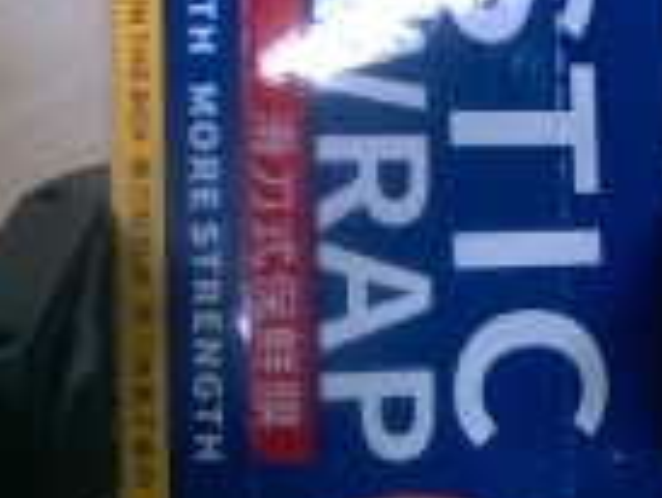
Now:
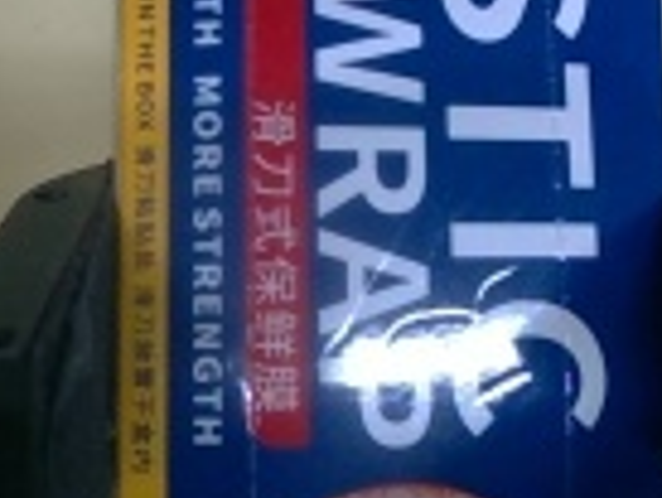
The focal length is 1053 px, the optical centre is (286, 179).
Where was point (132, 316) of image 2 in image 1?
moved
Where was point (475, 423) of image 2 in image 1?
moved
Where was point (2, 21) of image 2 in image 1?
out of view
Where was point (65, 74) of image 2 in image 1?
out of view
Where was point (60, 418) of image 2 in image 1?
on the gripper
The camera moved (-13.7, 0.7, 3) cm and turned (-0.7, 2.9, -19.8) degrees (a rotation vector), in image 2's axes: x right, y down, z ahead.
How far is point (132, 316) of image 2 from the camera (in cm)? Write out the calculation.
Match in image 1: it moved, so can't triangulate
Estimated depth ≈ 8.9 cm
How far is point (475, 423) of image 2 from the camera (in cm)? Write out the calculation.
Match in image 1: it moved, so can't triangulate
Estimated depth ≈ 9.0 cm
